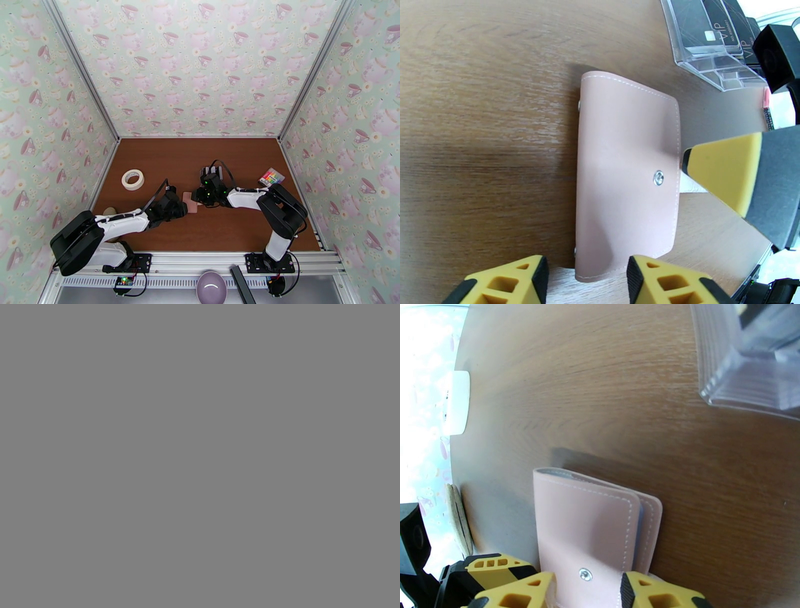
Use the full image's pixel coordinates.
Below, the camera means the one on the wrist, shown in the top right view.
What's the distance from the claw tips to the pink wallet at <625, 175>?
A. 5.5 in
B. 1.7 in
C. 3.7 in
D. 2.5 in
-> B. 1.7 in
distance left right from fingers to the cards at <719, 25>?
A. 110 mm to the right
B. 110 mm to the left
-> A. 110 mm to the right
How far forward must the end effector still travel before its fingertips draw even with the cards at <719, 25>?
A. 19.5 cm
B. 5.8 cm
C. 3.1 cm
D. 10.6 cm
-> D. 10.6 cm
